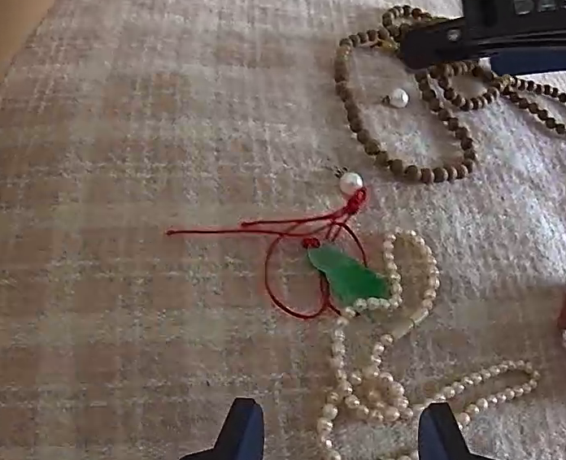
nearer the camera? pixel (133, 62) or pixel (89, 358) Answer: pixel (89, 358)
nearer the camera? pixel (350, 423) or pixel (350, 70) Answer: pixel (350, 423)
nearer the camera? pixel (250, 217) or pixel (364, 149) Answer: pixel (250, 217)
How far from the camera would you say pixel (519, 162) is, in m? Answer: 0.224
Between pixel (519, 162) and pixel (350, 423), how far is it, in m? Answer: 0.155
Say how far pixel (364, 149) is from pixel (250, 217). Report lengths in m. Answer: 0.061
